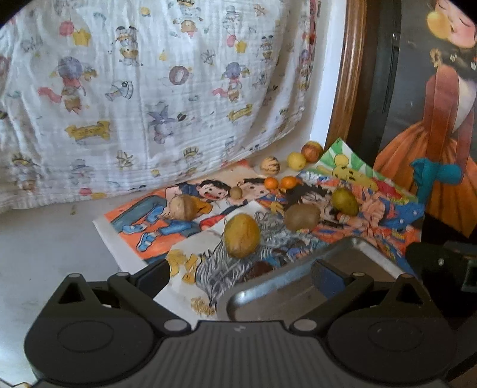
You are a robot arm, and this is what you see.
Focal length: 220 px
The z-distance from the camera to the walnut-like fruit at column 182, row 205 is 36.3 centimetres.
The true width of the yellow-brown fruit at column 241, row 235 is 5.8 centimetres.
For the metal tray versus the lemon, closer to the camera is the metal tray.
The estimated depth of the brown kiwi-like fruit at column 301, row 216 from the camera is 37.1 centimetres.
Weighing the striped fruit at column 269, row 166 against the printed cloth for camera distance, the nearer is the printed cloth.
